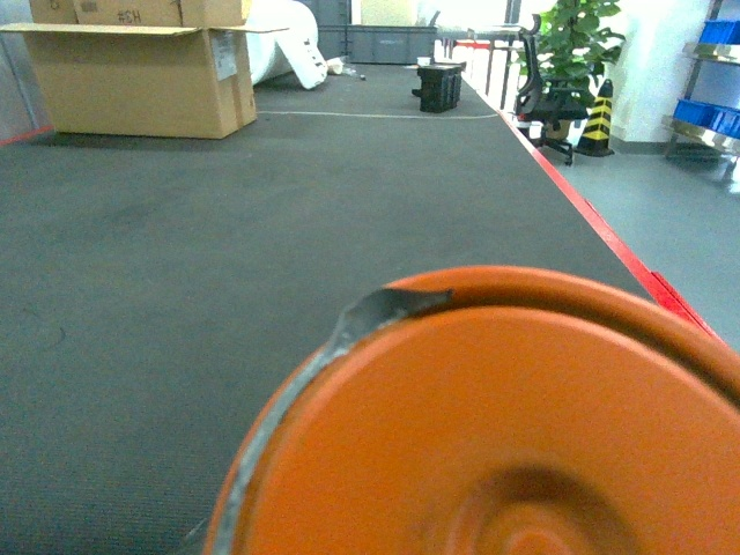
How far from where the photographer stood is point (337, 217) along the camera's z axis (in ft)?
2.48

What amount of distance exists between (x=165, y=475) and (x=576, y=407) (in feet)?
1.07

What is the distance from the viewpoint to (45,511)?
31.2 centimetres

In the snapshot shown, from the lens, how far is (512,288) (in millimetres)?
118

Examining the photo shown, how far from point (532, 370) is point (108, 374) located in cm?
42.9

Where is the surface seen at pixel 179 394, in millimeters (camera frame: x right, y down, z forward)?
(-172, 93, 401)

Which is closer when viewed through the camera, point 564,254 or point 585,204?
point 564,254

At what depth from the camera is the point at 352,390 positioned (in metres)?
0.10

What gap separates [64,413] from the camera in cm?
38.1

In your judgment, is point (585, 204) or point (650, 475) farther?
point (585, 204)

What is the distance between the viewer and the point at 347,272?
598 millimetres

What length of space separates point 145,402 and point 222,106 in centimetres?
94.8

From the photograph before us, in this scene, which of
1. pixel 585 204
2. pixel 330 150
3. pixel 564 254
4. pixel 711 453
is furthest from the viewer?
pixel 330 150

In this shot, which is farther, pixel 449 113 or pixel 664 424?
pixel 449 113

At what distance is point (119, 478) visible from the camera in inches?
13.10

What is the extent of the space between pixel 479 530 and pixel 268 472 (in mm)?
44

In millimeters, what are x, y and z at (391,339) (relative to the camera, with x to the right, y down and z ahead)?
(3, 12, 109)

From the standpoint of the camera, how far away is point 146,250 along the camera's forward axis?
0.64m

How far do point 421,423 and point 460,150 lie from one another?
108.8cm

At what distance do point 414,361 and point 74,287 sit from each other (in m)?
0.58

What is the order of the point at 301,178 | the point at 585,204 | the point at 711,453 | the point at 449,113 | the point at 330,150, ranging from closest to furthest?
the point at 711,453, the point at 585,204, the point at 301,178, the point at 330,150, the point at 449,113

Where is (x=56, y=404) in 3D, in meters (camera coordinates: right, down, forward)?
(-0.272, 0.099, 0.390)

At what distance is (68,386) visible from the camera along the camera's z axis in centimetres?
40.7
